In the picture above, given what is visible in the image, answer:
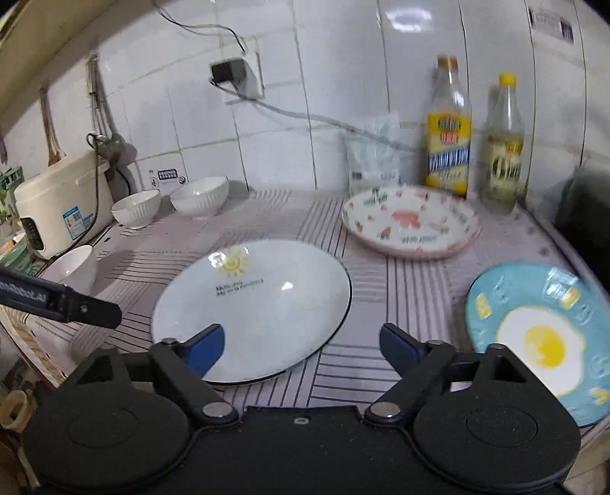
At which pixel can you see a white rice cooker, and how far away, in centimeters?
[61, 206], 44.4 centimeters

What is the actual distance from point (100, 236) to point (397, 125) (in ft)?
2.151

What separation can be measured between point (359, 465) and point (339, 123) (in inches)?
20.73

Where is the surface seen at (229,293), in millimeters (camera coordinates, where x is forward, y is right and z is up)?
(315, -80, -33)

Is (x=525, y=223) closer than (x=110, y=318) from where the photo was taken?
No

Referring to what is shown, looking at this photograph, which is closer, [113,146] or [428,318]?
[428,318]

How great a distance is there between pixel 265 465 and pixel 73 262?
0.517m

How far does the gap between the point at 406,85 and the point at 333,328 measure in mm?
433

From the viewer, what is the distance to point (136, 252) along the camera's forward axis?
453 mm

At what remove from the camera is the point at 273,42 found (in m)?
0.400

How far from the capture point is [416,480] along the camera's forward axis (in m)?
0.037

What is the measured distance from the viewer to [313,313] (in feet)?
0.912

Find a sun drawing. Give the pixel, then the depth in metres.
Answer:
[232,262], 0.345 metres

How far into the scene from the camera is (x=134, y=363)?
79mm

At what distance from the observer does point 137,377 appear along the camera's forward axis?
7.9 cm

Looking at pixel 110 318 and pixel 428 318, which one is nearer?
pixel 110 318

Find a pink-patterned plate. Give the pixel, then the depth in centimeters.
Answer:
(412, 223), 39.1 centimeters

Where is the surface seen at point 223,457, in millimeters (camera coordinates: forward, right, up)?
(43, -14, -36)

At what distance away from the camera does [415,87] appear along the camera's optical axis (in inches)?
15.69

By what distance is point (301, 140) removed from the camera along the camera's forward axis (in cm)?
50.8

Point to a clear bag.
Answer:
(374, 156)
